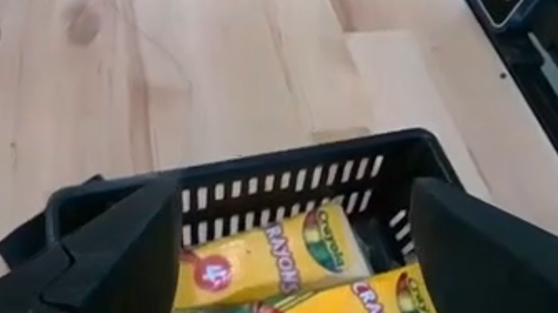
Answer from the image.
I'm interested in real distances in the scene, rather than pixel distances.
<question>Please determine how far apart point (450, 5) and point (162, 52) are. Reply in plain English.</question>
<answer>Just about 196 mm.</answer>
<question>Please report the distance between the lens and point (512, 188). Reply in plain English.</question>
<answer>Roughly 288 mm.</answer>
<question>Which is the more faraway one, point (323, 162) or point (162, 52)? Reply in plain English.</question>
<answer>That would be point (162, 52).</answer>
<question>Checking: how far is point (95, 240) from point (387, 10)? Reply in plain English.</question>
<answer>Close to 310 mm.</answer>
<question>Is point (387, 10) less than 100 mm away from where the picture was taken? Return a boolean.</question>
<answer>False</answer>
